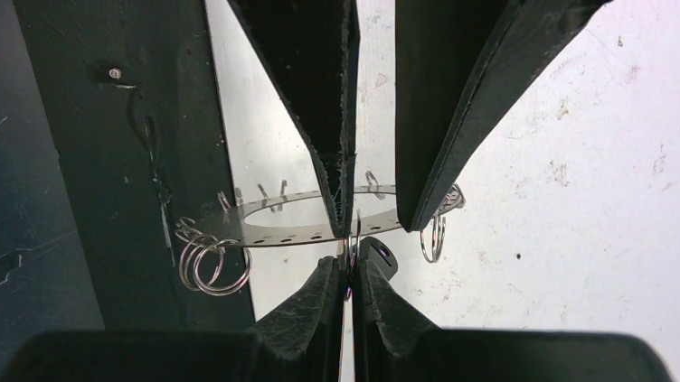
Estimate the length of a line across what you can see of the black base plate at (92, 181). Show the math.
Real size ~ 13.2 cm
Opposite edges: (63, 174), (225, 149)
Size in pixels = sqrt((225 - 63)**2 + (174 - 149)**2) = 164 px
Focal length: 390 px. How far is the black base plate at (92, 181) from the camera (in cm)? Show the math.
Depth = focal length * real size / size in pixels = 390 * 13.2 / 164 = 31.4 cm
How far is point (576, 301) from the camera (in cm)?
49.4
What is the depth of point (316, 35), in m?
0.06
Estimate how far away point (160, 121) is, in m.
0.33
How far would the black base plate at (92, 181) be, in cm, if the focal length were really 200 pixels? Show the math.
Depth = focal length * real size / size in pixels = 200 * 13.2 / 164 = 16.1 cm
